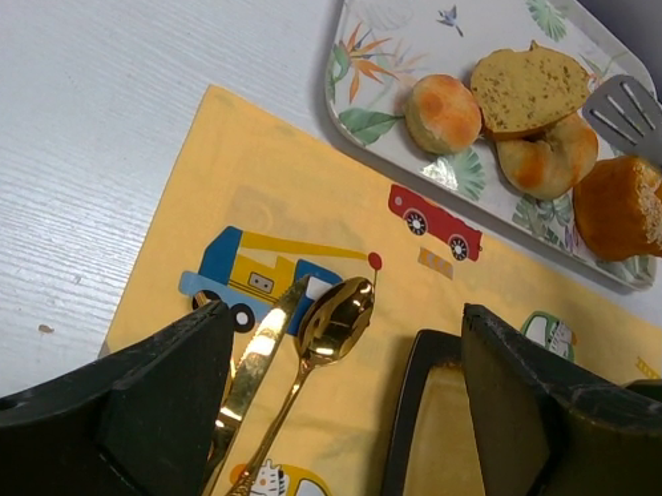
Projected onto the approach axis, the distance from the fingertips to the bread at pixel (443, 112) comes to 26.0 cm.
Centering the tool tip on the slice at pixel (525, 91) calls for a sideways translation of 14.5 cm right.
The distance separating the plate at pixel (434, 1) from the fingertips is 41.3 cm.
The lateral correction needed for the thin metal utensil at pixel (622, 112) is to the right.
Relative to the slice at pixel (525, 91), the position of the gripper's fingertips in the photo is lower.
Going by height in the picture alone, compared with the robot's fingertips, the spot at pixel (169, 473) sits lower.
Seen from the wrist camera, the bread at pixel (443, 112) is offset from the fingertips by 6.5 cm right.
